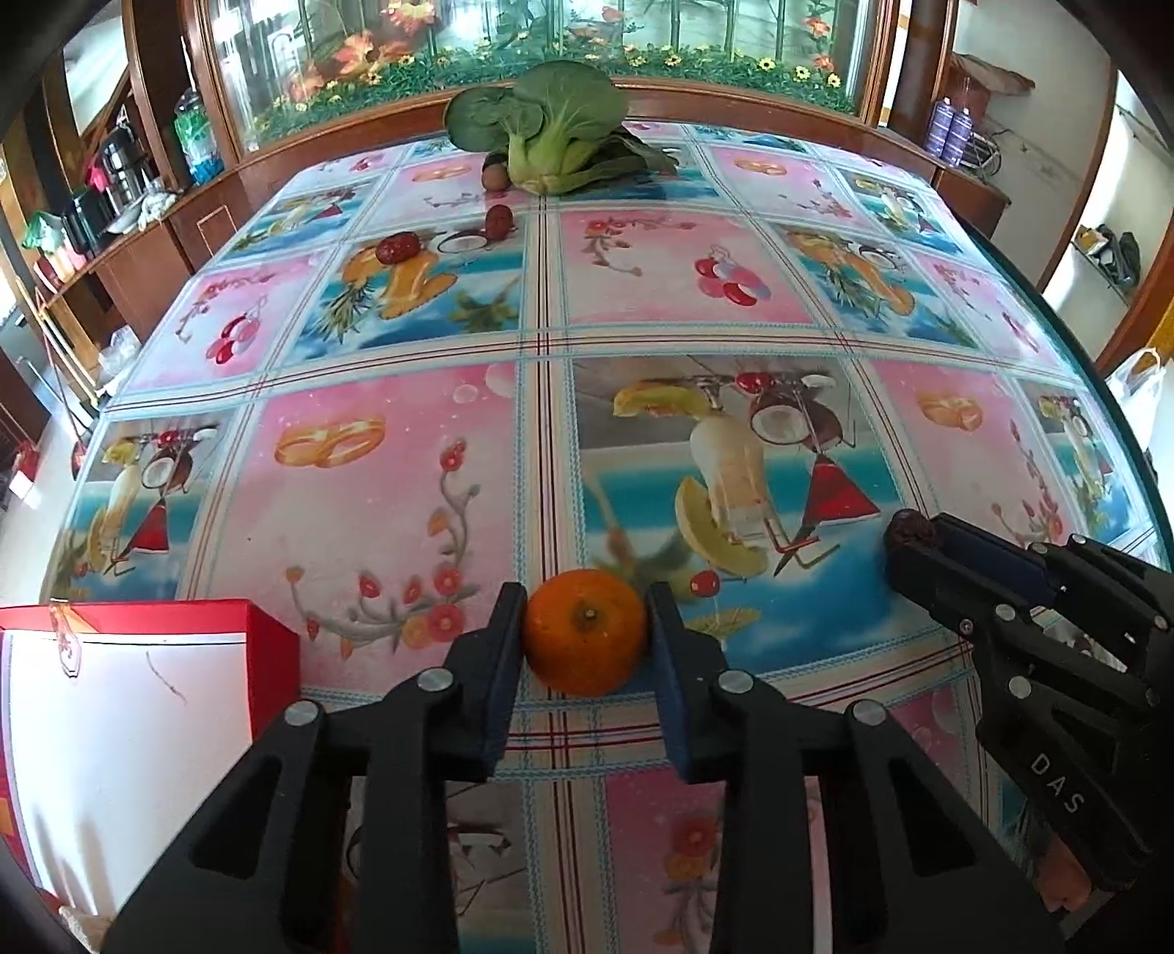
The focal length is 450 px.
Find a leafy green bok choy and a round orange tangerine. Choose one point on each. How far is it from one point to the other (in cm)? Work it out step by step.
Leafy green bok choy: at (547, 140), depth ≈ 23.2 cm
Round orange tangerine: at (585, 632), depth ≈ 9.8 cm
Gap in the image plane ≈ 25.9 cm
Depth gap = 23.2 - 9.8 = 13.4 cm
Total distance = √(gap in the image plane² + depth gap²) = √(25.9² + 13.4²) = 29.2 cm
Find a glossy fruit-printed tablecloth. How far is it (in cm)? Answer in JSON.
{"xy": [382, 470], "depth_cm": 15.1}
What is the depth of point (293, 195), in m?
0.314
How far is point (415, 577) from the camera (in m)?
0.130
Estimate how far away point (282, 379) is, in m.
0.178
